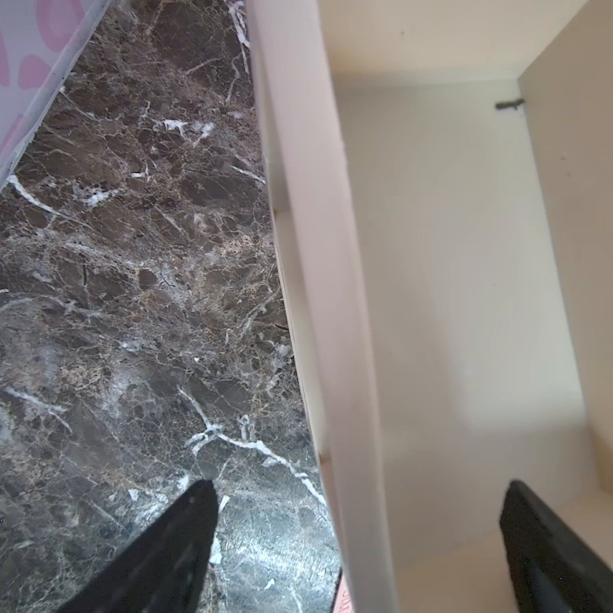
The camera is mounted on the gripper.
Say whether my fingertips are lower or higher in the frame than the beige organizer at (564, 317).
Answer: The fingertips are lower in the frame.
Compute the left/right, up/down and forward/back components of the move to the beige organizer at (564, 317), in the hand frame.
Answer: 7.1 centimetres right, 3.1 centimetres up and 4.1 centimetres forward from the fingertips.
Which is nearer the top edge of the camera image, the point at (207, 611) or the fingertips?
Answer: The fingertips are nearer the top of the camera image than the point at (207, 611).
